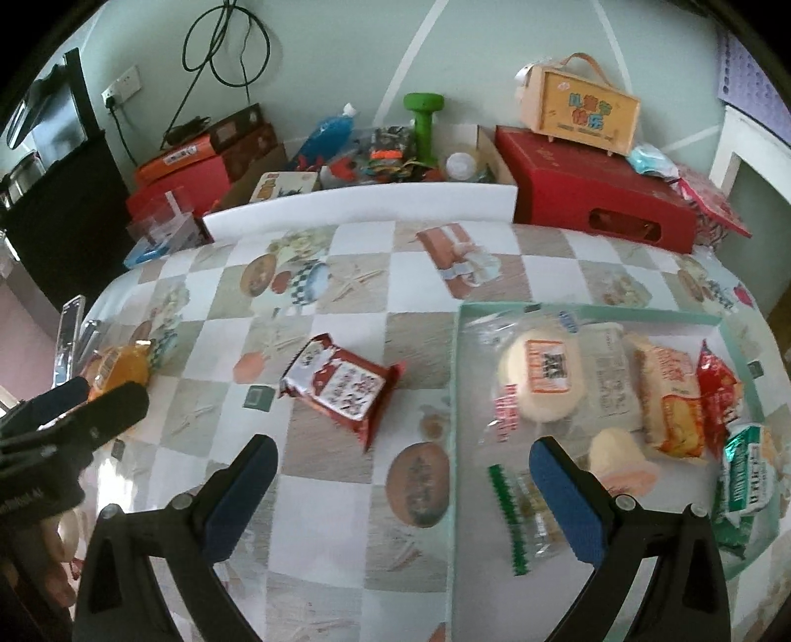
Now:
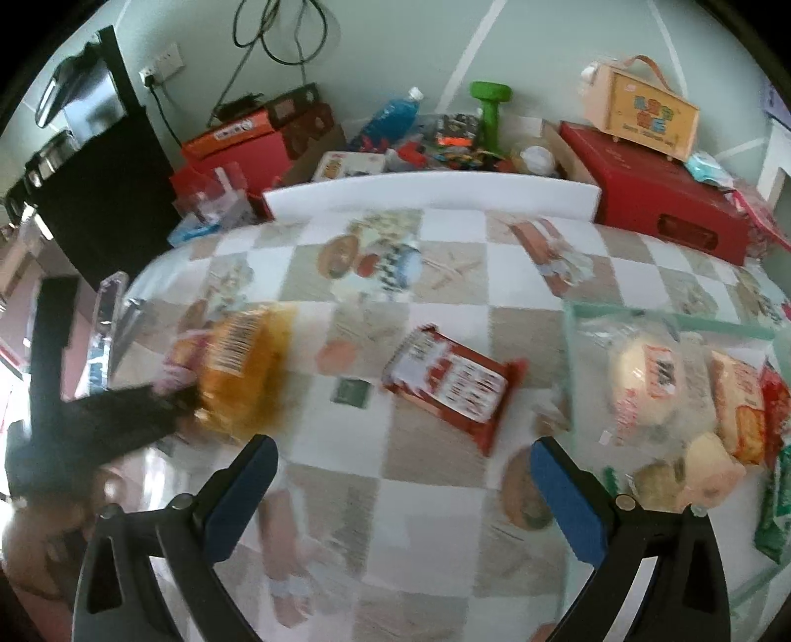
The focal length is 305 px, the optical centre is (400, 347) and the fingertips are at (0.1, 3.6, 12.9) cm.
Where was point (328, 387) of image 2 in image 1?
[241, 394]
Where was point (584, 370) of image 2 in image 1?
[469, 368]
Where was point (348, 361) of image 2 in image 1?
[258, 370]
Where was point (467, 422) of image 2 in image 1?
[350, 422]
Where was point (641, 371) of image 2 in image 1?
[522, 366]
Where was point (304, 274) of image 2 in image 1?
[229, 293]
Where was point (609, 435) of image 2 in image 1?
[490, 432]
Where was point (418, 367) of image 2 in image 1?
[307, 372]
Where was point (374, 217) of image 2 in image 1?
[293, 235]
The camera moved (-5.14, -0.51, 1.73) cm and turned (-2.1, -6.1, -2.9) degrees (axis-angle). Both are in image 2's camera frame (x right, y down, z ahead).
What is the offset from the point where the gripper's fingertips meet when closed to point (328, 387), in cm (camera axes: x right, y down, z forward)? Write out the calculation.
Match in image 1: (241, 394)
Lens distortion: too large to triangulate
Estimated depth ≈ 20.7 cm
Right of the camera = (x - centre x) · depth / focal length = (328 - 400) · 20.7 / 305 = -4.9 cm
Down from the camera = (y - centre y) · depth / focal length = (387 - 347) · 20.7 / 305 = 2.7 cm
Offset = (right, down, depth) - fingertips = (-4.9, 2.7, 20.7) - (0.1, 3.6, 12.9) = (-5.0, -0.9, 7.8) cm
Between the fingers? no
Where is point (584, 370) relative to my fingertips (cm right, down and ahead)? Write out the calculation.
Match in image 1: (469, 368)
Lens distortion: too large to triangulate
Estimated depth ≈ 15.8 cm
Right of the camera ≈ 11.0 cm
Down from the camera ≈ 1.3 cm
Offset = (right, down, depth) - fingertips = (11.0, 1.3, 15.8) - (0.1, 3.6, 12.9) = (10.9, -2.3, 2.9) cm
Between the fingers? no
